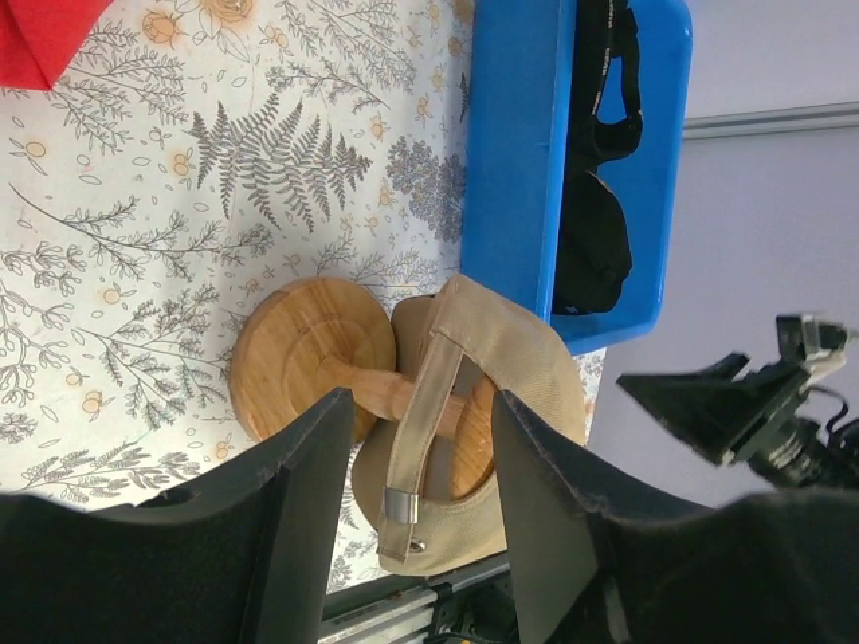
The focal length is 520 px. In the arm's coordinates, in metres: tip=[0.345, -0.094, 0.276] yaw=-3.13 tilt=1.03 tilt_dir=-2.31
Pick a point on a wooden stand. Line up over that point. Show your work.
Wooden stand: pixel (305, 354)
Going straight down, the gripper lands at: (103, 303)
Gap right in the image ≈ 0.127 m
Gap up in the image ≈ -0.052 m
Image right, in the arm's axes = (cos(yaw), sin(yaw)) = (cos(-3.13), sin(-3.13)) = (-1.000, -0.012)
Image up, in the arm's axes = (-sin(yaw), cos(yaw)) = (0.012, -1.000)
Move = gap right * image right + gap up * image up = 0.127 * (-1.000, -0.012) + (-0.052) * (0.012, -1.000) = (-0.128, 0.050) m
New position = tip + move = (0.345, -0.094) + (-0.128, 0.050) = (0.217, -0.044) m
Distance to move = sqrt((-0.128)^2 + 0.050^2) = 0.137 m
Already lined up (within 0.02 m)? 0.137 >= 0.02, so no
